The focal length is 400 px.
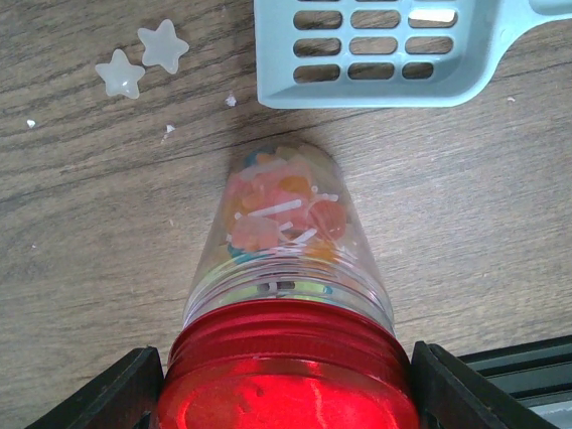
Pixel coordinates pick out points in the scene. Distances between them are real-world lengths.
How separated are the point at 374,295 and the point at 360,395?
0.105 feet

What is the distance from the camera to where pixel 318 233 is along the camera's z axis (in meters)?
0.12

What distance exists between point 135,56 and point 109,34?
0.045ft

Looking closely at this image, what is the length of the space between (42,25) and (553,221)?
10.81 inches

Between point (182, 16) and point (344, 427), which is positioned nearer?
point (344, 427)

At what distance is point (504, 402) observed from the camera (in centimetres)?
6.3

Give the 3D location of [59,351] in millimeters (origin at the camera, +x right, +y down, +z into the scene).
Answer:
(-153, 93, 262)

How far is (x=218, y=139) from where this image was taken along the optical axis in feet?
0.65

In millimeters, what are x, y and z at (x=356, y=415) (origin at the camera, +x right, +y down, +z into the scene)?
(16, 44, 85)

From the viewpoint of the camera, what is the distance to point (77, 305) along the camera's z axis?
0.24 metres

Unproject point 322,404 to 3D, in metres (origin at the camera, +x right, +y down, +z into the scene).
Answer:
(0.008, 0.041, 0.084)

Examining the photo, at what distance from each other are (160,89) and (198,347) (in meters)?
0.14

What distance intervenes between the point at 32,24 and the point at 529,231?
27.0 cm

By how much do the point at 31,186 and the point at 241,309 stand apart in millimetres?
178

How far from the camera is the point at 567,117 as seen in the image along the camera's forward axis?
19.3 centimetres

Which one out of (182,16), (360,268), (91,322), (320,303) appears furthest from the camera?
(91,322)

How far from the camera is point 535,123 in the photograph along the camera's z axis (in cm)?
19.4

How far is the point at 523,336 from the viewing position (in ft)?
0.84

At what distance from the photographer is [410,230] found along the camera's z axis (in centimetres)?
22.1

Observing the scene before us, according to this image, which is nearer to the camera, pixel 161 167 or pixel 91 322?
pixel 161 167

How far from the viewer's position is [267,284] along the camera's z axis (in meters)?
0.10

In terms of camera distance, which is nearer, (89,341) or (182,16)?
(182,16)

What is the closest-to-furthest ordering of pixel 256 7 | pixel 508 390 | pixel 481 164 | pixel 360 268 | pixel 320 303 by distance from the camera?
pixel 320 303 < pixel 360 268 < pixel 256 7 < pixel 481 164 < pixel 508 390
